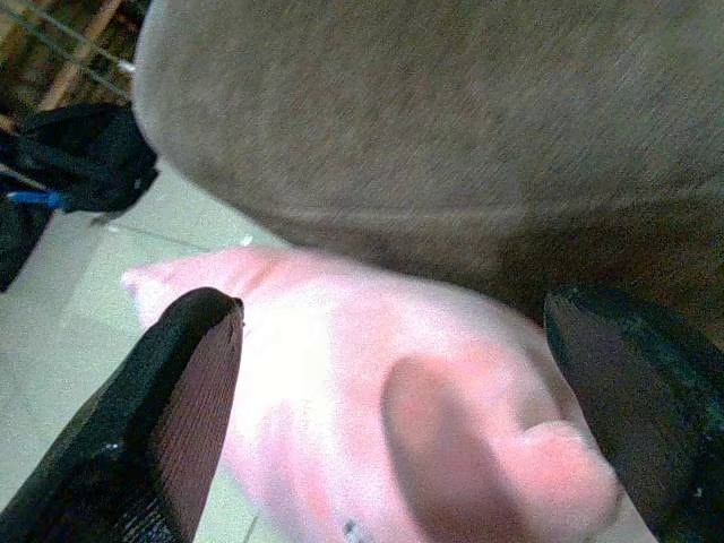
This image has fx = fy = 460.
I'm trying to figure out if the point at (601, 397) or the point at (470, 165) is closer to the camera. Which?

the point at (601, 397)

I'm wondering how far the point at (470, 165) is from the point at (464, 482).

9.0 centimeters

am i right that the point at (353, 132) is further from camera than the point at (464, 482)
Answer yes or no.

yes

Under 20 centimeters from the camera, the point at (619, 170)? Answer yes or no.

yes

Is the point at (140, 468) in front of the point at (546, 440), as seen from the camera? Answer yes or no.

yes

